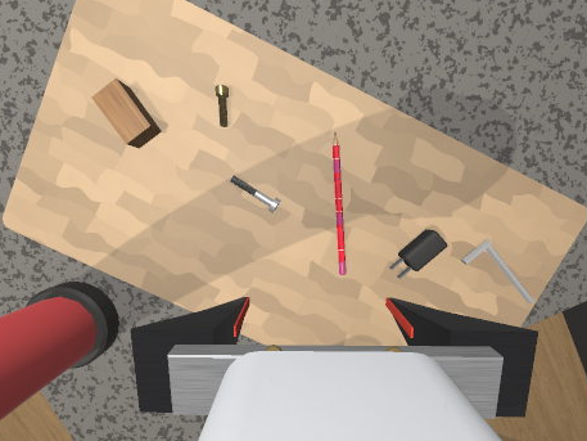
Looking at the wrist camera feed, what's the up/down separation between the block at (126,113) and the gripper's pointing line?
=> 12.7 centimetres up
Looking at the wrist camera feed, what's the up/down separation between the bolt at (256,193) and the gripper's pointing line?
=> 5.4 centimetres up
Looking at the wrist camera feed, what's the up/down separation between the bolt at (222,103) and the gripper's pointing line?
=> 13.9 centimetres up
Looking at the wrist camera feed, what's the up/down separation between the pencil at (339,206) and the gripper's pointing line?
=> 4.1 centimetres up
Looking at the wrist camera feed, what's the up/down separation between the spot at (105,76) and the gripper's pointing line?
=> 16.8 centimetres up
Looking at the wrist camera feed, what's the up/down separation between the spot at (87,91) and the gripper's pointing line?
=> 15.4 centimetres up
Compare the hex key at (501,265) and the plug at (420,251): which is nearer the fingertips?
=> The plug
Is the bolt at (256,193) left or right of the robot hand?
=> Left
